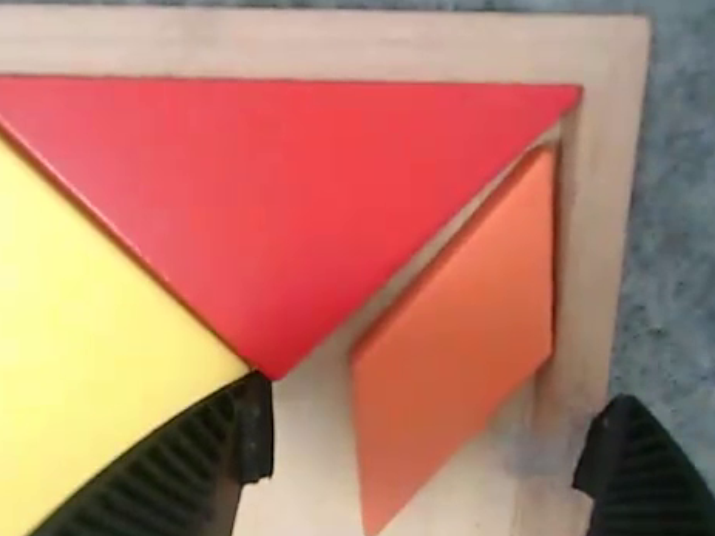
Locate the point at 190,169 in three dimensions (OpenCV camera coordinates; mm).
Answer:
(-28, -17, 118)

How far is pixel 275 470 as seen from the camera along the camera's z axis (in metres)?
0.138

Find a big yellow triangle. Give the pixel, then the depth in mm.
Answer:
(51,359), 125 mm

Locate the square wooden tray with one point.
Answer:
(598, 189)

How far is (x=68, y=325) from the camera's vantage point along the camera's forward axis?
123 millimetres

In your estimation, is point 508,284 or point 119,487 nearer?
point 119,487

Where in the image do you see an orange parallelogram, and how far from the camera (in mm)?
(459, 345), 128 mm

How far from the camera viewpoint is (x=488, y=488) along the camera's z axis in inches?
5.61

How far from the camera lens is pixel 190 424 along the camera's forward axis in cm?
10.7

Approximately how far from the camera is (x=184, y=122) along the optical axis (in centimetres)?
11.6

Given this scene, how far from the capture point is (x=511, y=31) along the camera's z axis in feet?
0.386

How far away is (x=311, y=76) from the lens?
4.58 inches

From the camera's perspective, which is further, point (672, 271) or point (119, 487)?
point (672, 271)

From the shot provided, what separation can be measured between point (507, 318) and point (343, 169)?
40 millimetres

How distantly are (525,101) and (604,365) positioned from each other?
5.1cm

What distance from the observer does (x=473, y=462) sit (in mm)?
141

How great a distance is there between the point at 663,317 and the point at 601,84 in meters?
0.046

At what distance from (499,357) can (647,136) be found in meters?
0.047

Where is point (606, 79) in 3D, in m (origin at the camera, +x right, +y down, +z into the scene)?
(0.041, -0.031, 0.121)

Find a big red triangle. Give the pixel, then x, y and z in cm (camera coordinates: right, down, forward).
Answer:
(267, 206), at (-1.6, -1.1, 12.1)
